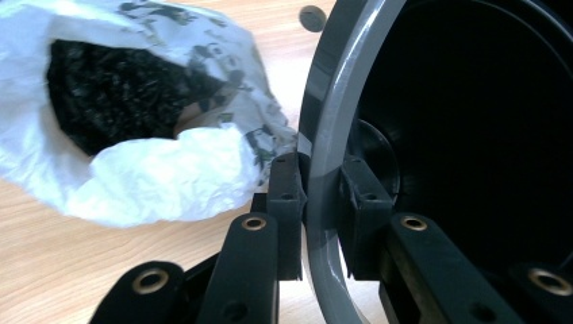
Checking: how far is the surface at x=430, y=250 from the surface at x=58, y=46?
38.8 cm
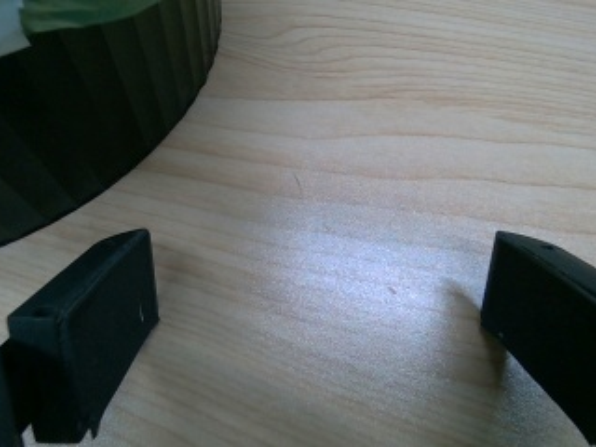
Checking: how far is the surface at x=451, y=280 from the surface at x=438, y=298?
0.7 cm
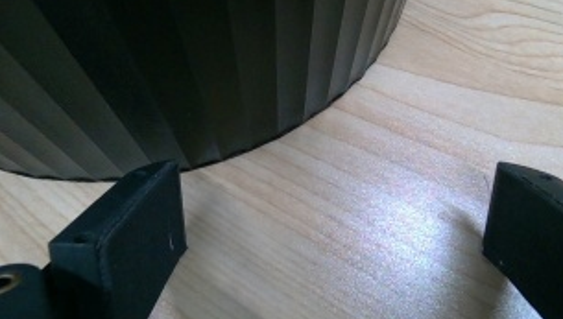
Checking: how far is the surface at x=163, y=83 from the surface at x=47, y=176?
5.7 cm
